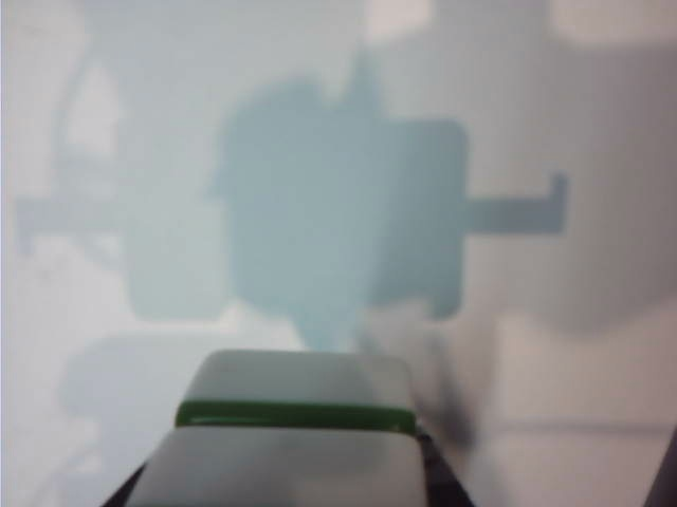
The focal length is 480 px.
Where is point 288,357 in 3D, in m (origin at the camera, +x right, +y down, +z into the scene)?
(-0.012, 0.022, 0.101)

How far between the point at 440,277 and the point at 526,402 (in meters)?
0.06

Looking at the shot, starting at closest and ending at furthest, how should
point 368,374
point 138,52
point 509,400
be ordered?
point 368,374, point 138,52, point 509,400

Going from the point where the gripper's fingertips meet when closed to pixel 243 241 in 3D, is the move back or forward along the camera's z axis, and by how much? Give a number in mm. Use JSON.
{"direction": "forward", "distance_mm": 75}

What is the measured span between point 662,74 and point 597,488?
0.504 feet

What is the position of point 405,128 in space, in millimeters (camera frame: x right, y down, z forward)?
(20, -43, 163)

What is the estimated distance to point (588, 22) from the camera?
6.17 inches

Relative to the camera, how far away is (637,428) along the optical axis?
18.3cm

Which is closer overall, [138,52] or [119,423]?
[138,52]

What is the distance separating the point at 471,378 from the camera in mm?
179

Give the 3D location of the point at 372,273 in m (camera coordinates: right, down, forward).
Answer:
(0.009, 0.007, 0.172)

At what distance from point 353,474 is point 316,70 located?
129 mm

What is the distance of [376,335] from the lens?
6.93 inches

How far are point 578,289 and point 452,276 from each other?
0.04 meters

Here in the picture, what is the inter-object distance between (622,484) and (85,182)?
229 millimetres

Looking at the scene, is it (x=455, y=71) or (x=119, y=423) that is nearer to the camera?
(x=455, y=71)

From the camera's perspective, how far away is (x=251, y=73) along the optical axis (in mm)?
160

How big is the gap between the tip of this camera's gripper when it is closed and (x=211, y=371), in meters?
0.02

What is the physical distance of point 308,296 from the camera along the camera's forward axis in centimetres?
17.3

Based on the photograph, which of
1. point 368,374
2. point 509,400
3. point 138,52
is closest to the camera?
point 368,374

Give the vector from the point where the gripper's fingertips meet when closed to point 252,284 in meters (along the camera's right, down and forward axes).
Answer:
(-0.025, -0.027, 0.078)

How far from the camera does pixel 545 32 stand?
15.7 centimetres

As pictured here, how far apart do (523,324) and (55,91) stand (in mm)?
181

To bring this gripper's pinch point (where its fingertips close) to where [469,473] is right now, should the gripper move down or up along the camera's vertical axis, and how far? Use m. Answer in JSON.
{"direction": "down", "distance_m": 0.047}

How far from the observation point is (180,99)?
161 mm

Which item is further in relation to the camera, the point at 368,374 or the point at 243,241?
the point at 243,241

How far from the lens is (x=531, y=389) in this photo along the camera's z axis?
0.589ft
